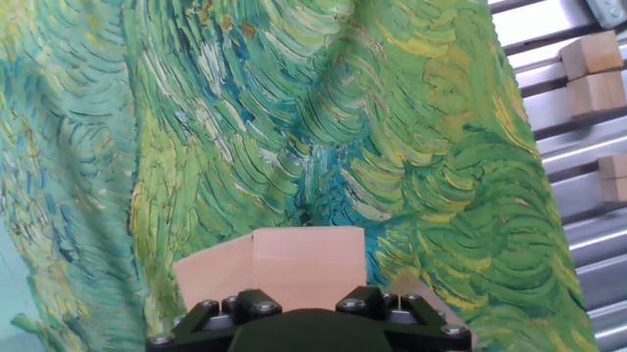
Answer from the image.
Of the two, the point at 65,227 and the point at 212,262, which is closest to the camera? -> The point at 212,262, by the look of it.
The point at 306,107 is how far from the camera? -> That's 38 cm.
Estimate, in the real 3D scene, the distance from the point at 3,250 to the point at 121,273. -> roughly 10 cm
Quick one: depth of the point at 3,250? -> Approximately 38 cm.
